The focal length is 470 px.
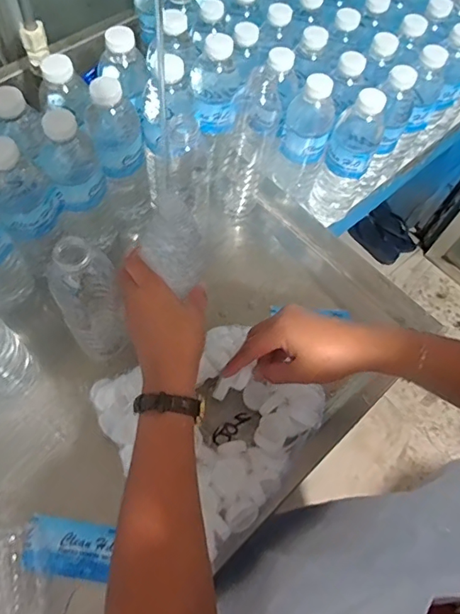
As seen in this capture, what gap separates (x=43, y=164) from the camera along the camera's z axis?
47.0 centimetres

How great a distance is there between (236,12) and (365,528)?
670 mm

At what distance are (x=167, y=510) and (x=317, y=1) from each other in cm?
64.2

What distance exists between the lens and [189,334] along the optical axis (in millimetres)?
426

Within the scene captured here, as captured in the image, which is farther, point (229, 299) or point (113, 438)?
point (229, 299)

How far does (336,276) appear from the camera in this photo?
0.625 m

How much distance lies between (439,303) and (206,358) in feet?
4.378

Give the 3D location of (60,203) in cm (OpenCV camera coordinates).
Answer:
(-18.3, -11.2, 49.7)

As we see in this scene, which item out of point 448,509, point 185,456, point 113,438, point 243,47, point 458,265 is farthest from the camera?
point 458,265

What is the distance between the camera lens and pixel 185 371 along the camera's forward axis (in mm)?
406

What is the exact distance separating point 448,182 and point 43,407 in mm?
1399

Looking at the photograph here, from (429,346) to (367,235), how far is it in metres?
1.321

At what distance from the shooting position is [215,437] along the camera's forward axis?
0.528 meters

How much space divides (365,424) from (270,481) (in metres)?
1.027

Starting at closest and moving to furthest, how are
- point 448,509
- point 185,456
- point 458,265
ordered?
point 448,509
point 185,456
point 458,265

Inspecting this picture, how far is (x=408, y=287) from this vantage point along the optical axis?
1.668 metres

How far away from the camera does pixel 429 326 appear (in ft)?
2.005

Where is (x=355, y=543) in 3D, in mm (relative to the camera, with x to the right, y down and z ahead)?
(84, 158, 333)

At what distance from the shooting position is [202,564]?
0.356 meters

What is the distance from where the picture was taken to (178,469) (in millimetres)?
373

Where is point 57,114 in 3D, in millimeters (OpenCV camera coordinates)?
(-162, -181, 429)

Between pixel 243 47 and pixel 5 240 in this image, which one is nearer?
pixel 5 240

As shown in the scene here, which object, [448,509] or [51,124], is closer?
[448,509]
